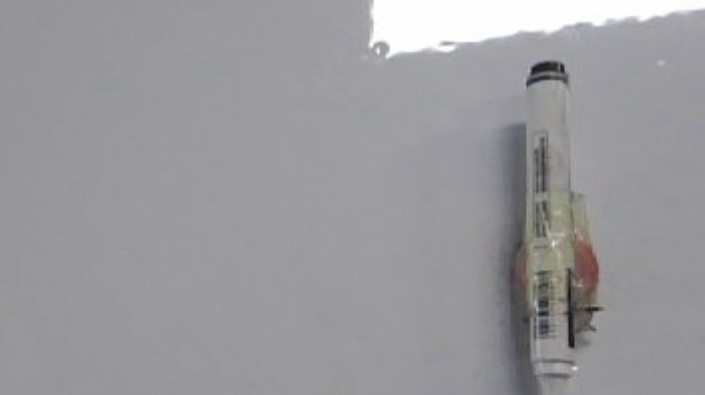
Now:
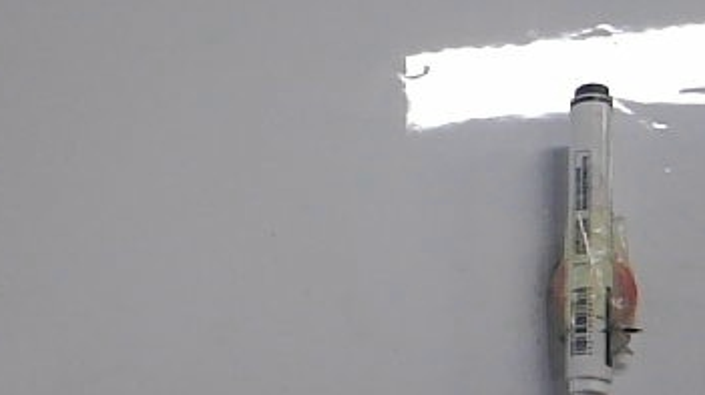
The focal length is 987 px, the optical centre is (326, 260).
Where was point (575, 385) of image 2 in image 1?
[540, 369]
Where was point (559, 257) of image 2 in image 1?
[520, 240]
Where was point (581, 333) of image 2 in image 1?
[544, 317]
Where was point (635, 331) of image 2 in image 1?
[597, 310]
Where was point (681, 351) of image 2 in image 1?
[644, 325]
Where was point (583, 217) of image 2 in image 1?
[542, 199]
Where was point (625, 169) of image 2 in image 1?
[584, 142]
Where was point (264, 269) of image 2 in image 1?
[228, 263]
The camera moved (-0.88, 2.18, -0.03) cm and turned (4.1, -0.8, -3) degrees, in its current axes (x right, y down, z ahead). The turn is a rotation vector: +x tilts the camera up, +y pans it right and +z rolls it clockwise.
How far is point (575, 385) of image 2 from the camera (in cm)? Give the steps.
Match in image 1: (540, 369)
Lens distortion: small
Corrected for the turn = (540, 369) rotated by (-4.1, 0.8, 3) degrees = (549, 453)
Shift in y = 453 - 385 = 68 px
Pixels from centre = 453 - 260 = 193 px
Depth = (focal length · move down - pixels from centre · move ahead) / shift = (987 · 2.18 - 193 · (-0.03)) / 68 = (2151.66 - (-5.79)) / 68 = 2157.45 / 68 = 31.7 cm
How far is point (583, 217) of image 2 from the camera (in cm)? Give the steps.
Match in image 1: (542, 199)
Lens distortion: small
Corrected for the turn = (542, 199) rotated by (-4.1, 0.8, 3) degrees = (557, 281)
Shift in y = 281 - 217 = 64 px
Pixels from centre = 281 - 260 = 21 px
Depth = (focal length · move down - pixels from centre · move ahead) / shift = (987 · 2.18 - 21 · (-0.03)) / 64 = (2151.66 - (-0.63)) / 64 = 2152.29 / 64 = 33.6 cm
